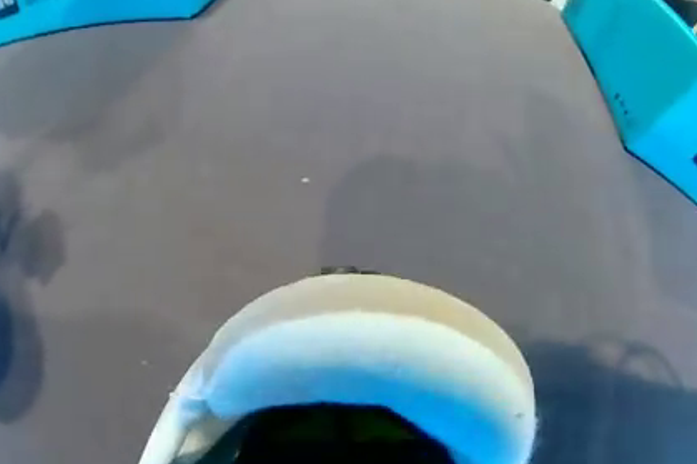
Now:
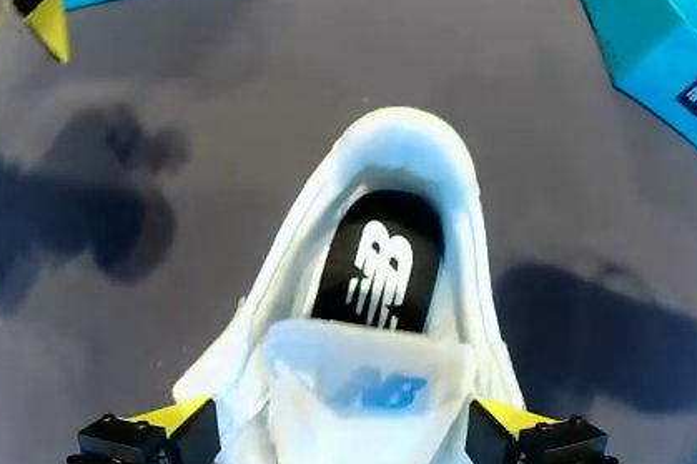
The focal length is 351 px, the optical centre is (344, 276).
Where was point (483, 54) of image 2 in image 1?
[474, 113]
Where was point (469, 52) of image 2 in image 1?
[457, 110]
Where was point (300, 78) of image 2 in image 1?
[218, 147]
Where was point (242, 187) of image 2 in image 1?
[123, 314]
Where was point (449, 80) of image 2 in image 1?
[430, 150]
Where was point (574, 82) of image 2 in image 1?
[582, 149]
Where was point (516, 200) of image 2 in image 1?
[519, 328]
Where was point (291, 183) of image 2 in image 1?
[190, 315]
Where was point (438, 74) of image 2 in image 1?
[414, 141]
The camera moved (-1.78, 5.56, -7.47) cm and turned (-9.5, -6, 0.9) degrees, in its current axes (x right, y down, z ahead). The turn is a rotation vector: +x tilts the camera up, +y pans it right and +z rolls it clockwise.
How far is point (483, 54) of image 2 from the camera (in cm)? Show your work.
Same point in image 1: (474, 113)
Lens distortion: too large to triangulate
Estimated depth ≈ 25.8 cm
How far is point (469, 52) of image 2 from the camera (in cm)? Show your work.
Same point in image 1: (457, 110)
Lens distortion: too large to triangulate
Estimated depth ≈ 25.7 cm
